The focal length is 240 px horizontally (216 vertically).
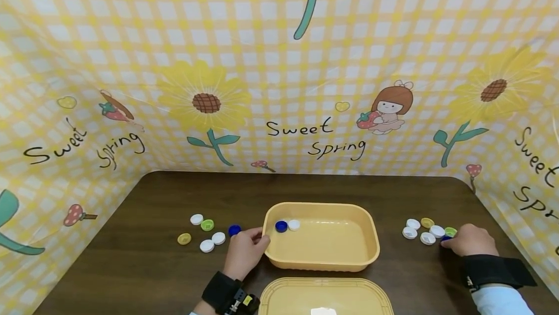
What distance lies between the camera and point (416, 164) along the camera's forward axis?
0.695 metres

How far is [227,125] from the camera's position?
57.9 cm

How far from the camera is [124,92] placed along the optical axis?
506mm

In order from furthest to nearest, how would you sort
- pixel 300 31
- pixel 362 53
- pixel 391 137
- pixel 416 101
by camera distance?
pixel 391 137
pixel 416 101
pixel 362 53
pixel 300 31

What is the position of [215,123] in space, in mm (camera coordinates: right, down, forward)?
(-147, -88, 570)

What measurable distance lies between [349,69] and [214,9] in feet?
0.861

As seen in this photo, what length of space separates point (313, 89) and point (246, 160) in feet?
0.995

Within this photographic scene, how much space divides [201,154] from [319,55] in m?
0.422

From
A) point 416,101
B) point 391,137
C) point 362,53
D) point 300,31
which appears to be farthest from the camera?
point 391,137

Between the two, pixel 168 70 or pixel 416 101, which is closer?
pixel 168 70

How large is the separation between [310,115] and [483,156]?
19.32 inches

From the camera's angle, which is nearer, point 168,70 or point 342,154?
point 168,70

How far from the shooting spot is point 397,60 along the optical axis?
0.474m

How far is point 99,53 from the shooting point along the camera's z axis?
45.4 cm

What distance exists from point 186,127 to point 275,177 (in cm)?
33.4

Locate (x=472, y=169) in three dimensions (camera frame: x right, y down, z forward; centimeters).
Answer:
(55.2, 3.7, 67.4)

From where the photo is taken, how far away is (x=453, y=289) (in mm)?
465

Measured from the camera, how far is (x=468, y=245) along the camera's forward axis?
44.3 centimetres

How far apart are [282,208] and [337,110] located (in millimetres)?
291

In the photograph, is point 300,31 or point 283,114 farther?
point 283,114

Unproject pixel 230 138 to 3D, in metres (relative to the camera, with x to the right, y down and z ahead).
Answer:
(-0.122, -0.052, 0.621)

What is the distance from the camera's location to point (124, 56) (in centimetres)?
45.4

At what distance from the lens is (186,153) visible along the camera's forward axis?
67.2cm
